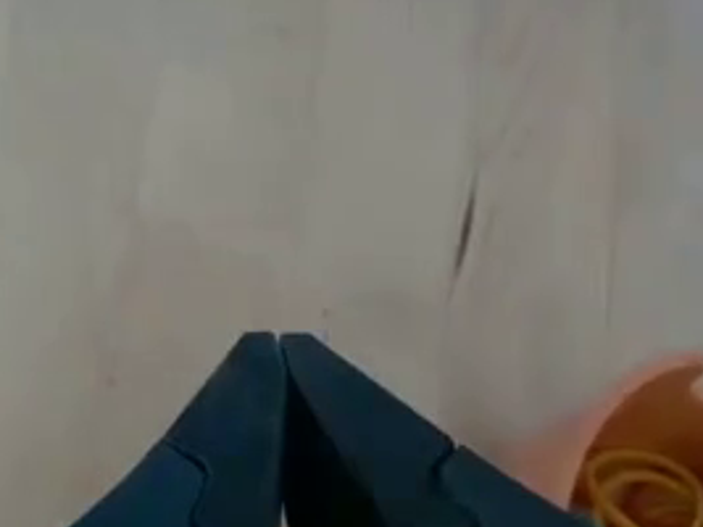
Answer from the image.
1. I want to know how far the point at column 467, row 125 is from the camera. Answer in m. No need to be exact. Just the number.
0.27
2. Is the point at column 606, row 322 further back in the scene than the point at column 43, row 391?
Yes.
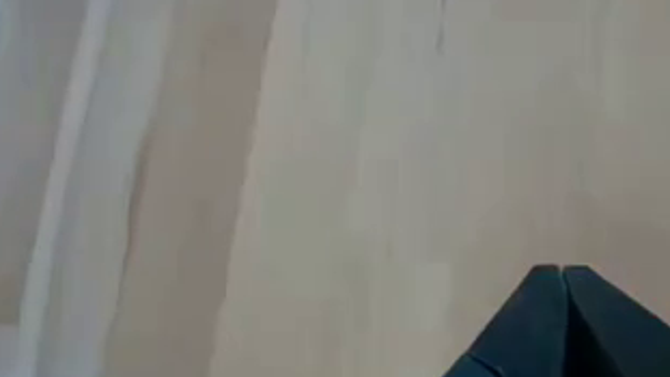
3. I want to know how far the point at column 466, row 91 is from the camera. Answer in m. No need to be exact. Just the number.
0.28
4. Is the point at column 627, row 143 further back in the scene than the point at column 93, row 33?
No.
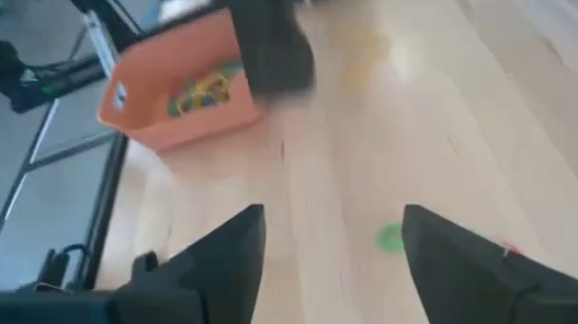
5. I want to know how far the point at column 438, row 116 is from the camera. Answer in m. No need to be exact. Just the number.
0.35
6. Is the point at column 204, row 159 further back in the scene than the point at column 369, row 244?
Yes.
